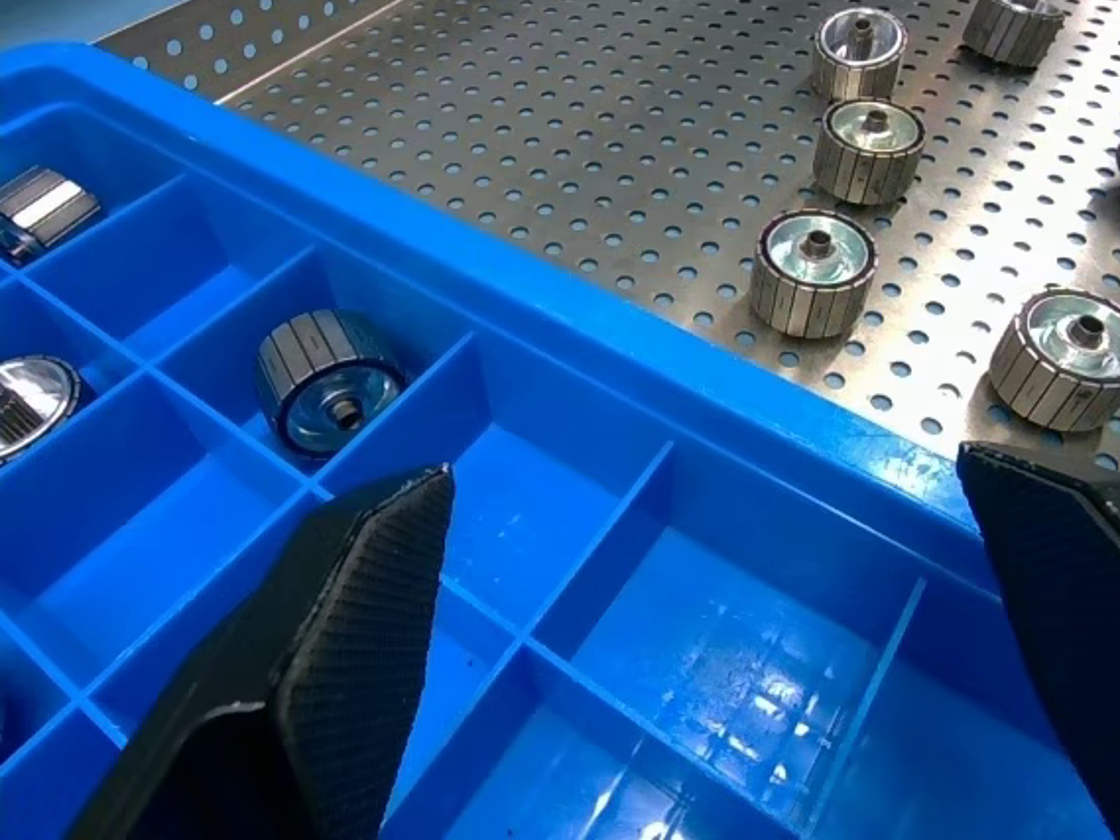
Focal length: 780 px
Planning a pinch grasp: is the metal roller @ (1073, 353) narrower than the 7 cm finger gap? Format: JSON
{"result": true}
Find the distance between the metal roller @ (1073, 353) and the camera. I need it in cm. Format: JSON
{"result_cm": 20.8}
